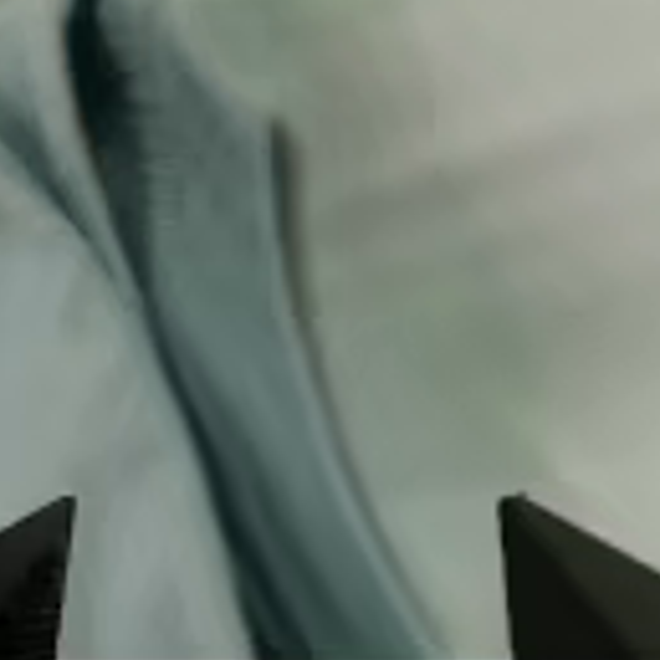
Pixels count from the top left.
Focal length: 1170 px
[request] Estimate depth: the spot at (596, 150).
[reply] About 202 mm
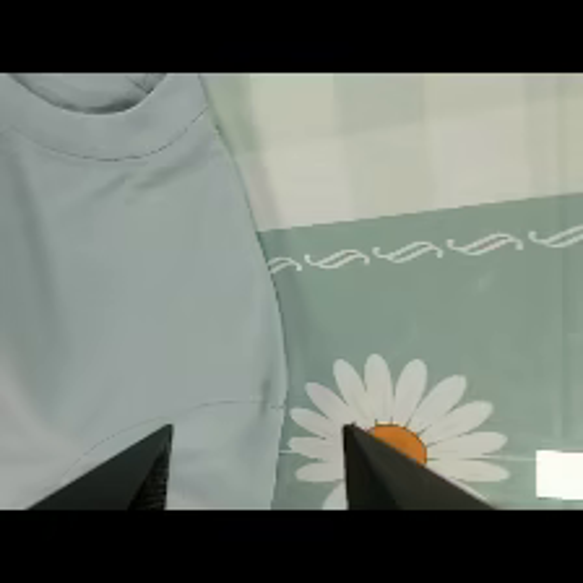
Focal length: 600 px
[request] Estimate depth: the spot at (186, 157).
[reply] About 334 mm
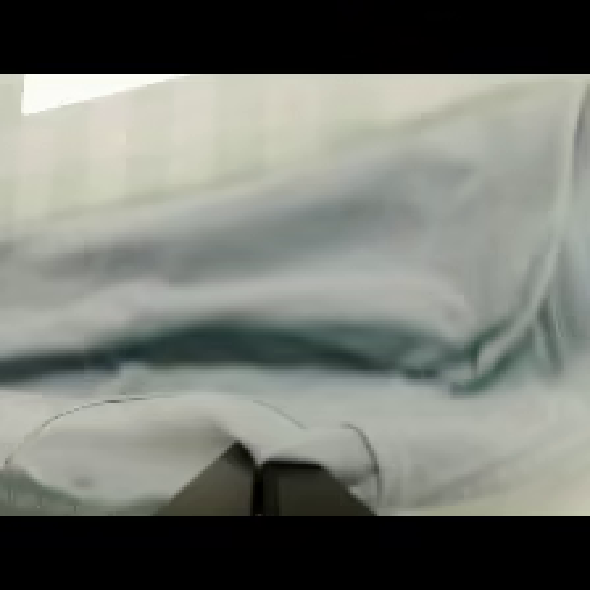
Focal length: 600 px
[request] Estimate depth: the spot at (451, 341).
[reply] About 344 mm
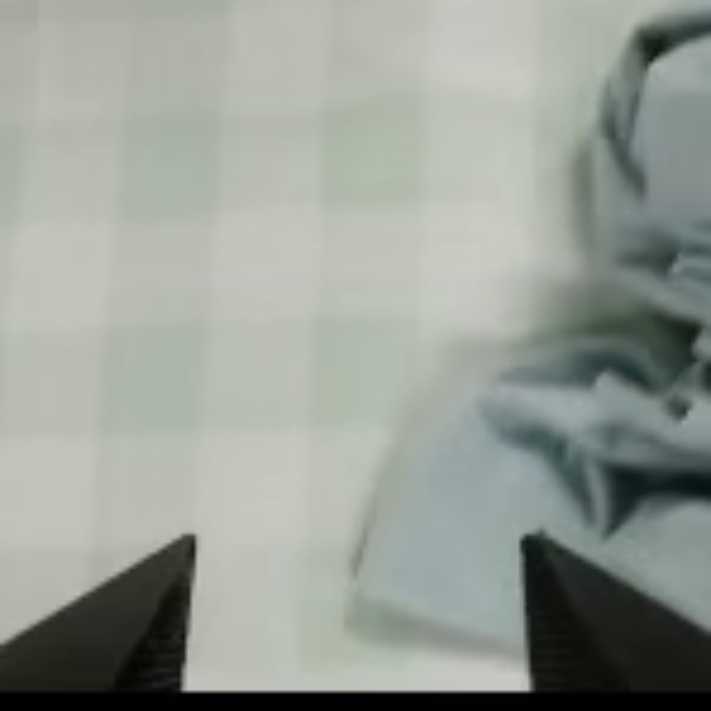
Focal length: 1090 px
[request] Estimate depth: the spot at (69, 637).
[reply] About 147 mm
